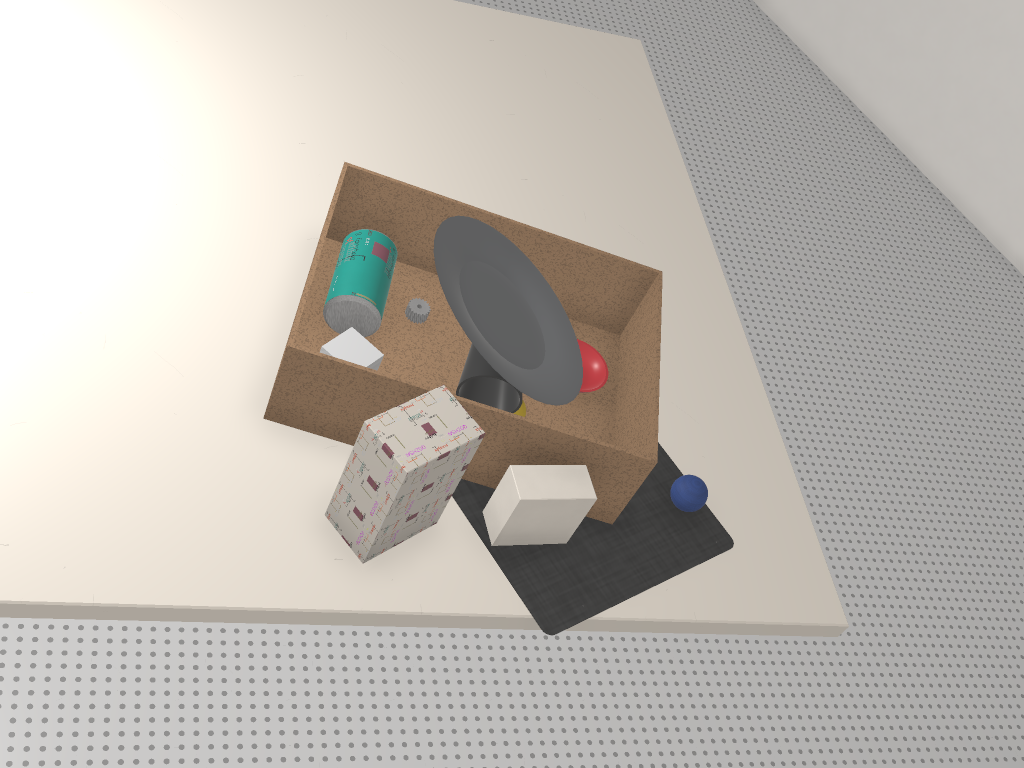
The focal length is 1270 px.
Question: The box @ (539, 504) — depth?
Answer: 4.2 ft.

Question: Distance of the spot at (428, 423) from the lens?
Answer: 3.9 ft.

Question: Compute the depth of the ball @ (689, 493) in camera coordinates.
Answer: 4.7 ft.

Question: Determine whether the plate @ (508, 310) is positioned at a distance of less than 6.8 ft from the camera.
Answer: Yes.

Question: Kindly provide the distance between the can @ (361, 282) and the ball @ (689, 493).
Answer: 1.4 ft.

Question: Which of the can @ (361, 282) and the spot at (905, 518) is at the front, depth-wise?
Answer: The can @ (361, 282).

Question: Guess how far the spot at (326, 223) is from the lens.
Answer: 4.5 ft.

